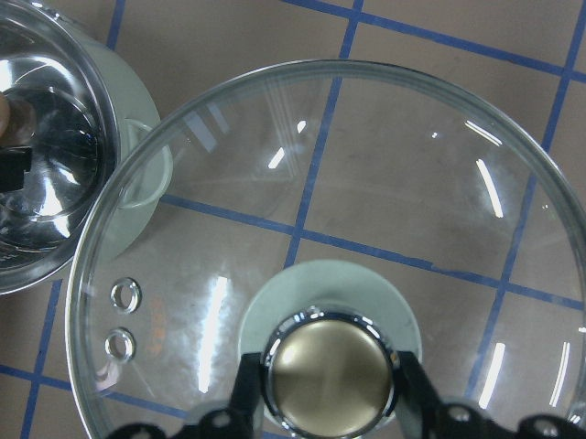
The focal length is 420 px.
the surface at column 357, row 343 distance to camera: 13.5 cm.
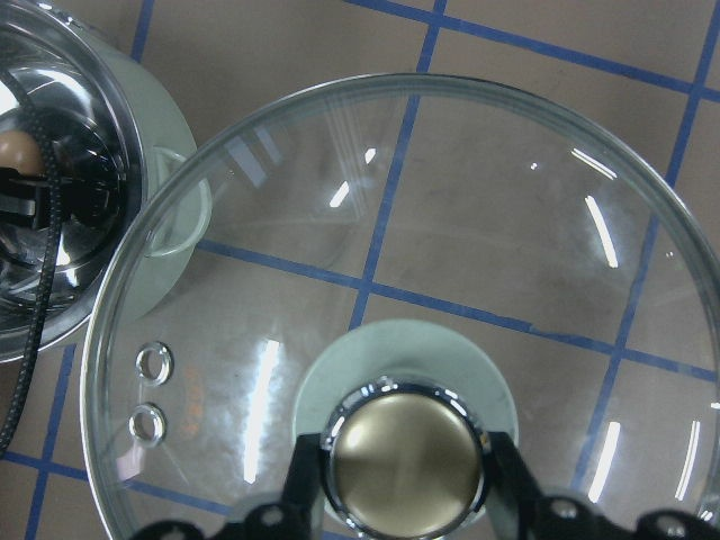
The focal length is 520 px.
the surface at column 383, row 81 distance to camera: 19.2 cm.
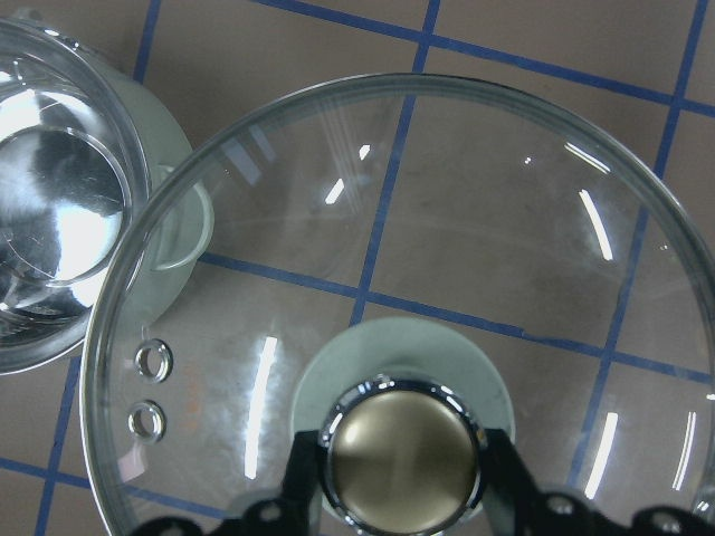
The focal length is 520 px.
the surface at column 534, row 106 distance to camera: 19.0 cm.
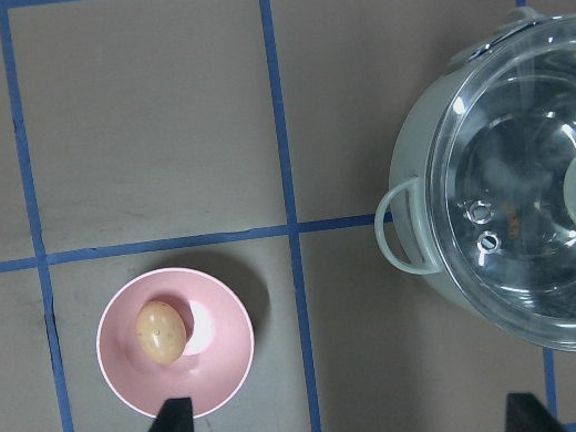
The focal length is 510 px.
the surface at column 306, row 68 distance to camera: 48.5 cm.
